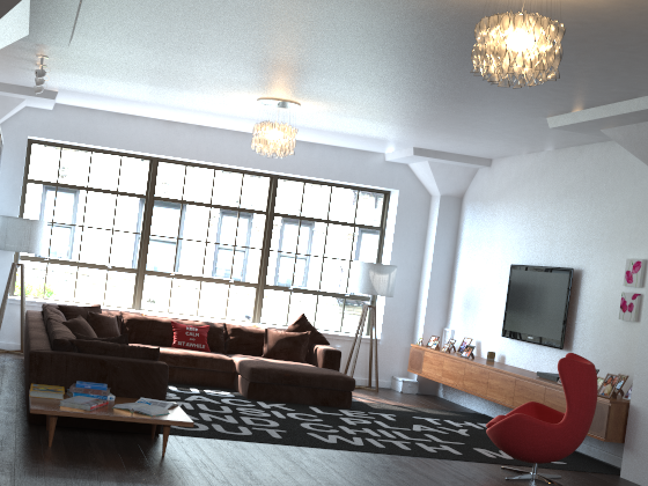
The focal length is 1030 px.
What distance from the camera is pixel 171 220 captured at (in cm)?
1286

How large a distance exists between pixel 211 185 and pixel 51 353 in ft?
19.0

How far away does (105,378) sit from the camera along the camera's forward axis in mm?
7586

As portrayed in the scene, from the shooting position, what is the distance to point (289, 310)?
43.8 feet

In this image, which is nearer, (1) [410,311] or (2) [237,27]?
(2) [237,27]

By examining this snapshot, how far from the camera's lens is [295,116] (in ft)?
35.9

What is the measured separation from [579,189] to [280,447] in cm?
447

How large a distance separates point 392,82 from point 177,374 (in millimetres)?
4193

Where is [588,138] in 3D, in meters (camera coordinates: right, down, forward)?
(2.54, -1.00, 10.16)

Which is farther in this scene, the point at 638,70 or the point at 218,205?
the point at 218,205

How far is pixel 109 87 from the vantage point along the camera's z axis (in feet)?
34.1

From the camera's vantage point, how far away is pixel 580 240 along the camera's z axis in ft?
34.2

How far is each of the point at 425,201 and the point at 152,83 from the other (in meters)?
4.76

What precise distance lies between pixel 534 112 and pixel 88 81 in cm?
433

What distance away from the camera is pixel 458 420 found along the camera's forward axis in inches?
431

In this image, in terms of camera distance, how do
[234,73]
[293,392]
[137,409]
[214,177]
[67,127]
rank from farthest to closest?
1. [214,177]
2. [67,127]
3. [293,392]
4. [234,73]
5. [137,409]

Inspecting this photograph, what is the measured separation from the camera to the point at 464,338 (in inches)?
487

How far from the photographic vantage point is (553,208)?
11032 millimetres

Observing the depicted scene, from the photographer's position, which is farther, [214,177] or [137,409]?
[214,177]

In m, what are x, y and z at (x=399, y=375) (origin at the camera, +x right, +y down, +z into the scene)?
(0.98, 1.73, 13.39)

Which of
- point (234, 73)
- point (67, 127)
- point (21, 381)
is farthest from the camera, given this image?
point (67, 127)

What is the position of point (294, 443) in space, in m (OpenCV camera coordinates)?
(-0.24, 1.60, 8.15)

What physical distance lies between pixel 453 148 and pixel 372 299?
101 inches
